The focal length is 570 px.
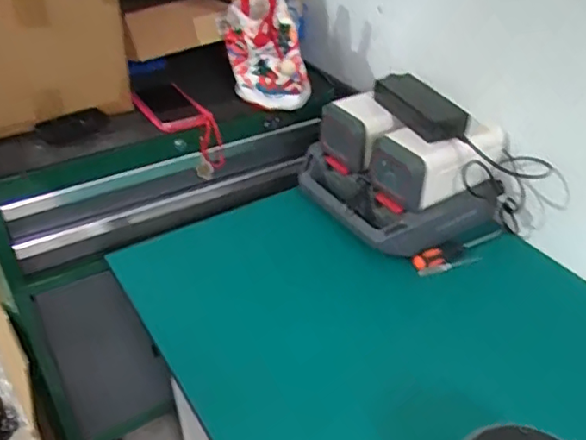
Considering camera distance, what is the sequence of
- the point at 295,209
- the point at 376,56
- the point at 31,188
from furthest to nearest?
the point at 376,56
the point at 295,209
the point at 31,188

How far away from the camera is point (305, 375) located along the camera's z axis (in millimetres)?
1039

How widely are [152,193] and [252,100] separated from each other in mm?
238

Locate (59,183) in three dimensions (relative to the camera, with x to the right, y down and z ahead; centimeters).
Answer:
(-35.8, -5.6, 86.7)

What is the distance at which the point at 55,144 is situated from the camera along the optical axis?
89.7 cm

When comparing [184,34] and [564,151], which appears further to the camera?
[564,151]

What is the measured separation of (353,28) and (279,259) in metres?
0.507

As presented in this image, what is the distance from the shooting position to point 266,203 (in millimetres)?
1010

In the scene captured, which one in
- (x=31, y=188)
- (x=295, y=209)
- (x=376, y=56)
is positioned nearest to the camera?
(x=31, y=188)

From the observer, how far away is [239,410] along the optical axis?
106.7cm

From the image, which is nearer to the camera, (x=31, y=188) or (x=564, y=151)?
(x=31, y=188)

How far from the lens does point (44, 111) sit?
1131mm

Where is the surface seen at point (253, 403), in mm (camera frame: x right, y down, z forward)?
(-74, 344, 1065)

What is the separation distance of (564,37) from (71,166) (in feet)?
3.419

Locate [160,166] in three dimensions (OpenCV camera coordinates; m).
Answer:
(-0.220, -0.090, 0.944)

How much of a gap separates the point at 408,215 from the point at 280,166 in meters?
0.312

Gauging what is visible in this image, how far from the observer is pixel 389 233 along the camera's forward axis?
2.817 ft

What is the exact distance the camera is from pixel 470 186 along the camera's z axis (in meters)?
0.894

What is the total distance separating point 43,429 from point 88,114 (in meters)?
0.725

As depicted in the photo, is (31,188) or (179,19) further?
(179,19)

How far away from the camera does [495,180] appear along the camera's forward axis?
911mm

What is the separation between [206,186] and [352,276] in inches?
12.04

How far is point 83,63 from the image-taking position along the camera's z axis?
0.973 m
